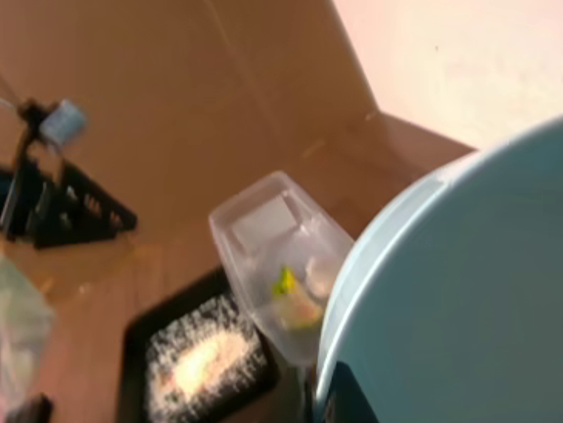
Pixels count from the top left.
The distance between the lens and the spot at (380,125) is 1.021 m.
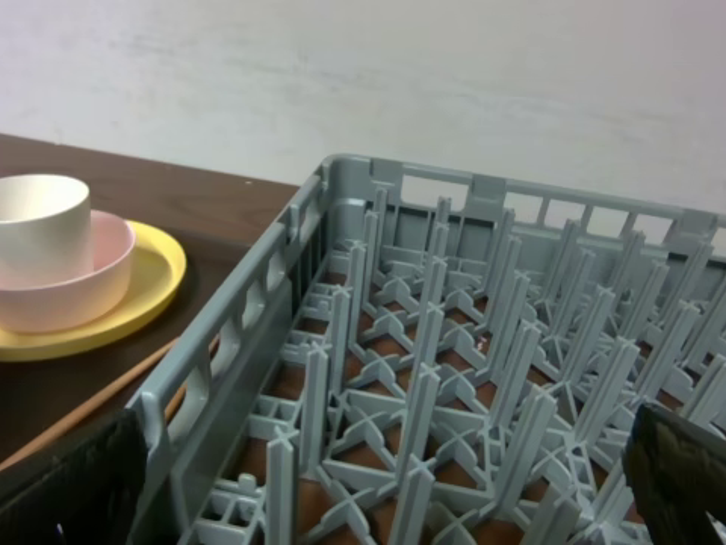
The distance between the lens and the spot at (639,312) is 0.378 m.
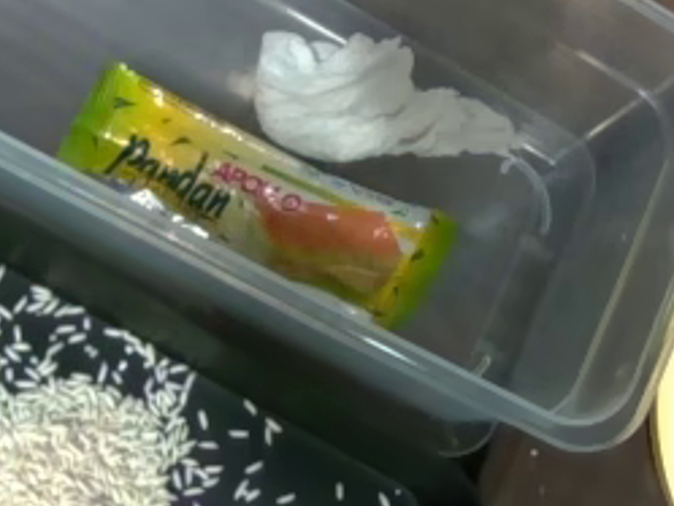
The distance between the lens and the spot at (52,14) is 0.331 m.
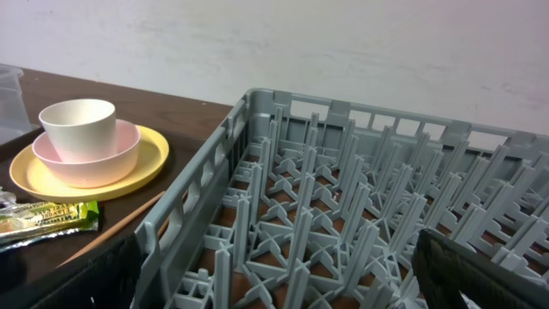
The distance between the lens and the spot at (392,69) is 0.524 m.
